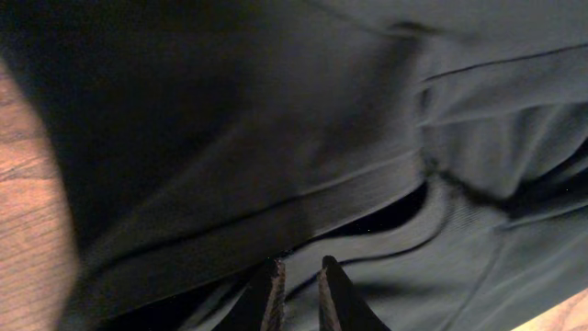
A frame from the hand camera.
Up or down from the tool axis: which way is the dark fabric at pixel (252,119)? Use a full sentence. To aim directly at the dark fabric at pixel (252,119), the end effector must shift, in its own frame, up.
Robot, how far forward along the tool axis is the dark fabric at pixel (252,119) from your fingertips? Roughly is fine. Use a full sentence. To be level with the dark fabric at pixel (252,119), the gripper must still advance 7 cm.
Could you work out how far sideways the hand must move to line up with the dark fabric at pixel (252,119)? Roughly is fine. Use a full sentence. The lateral offset of the dark fabric at pixel (252,119) from the gripper fingertips is 2 cm left.
